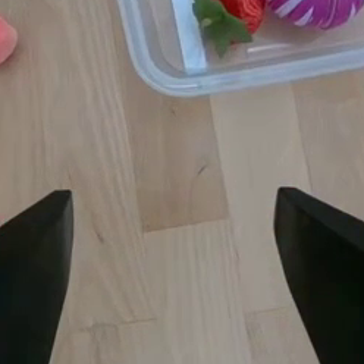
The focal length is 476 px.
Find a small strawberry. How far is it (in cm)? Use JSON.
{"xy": [232, 7], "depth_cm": 24.0}
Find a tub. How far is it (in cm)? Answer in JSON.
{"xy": [140, 59], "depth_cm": 21.5}
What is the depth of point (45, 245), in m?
0.081
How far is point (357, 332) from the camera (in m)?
0.073
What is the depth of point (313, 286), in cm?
8.6
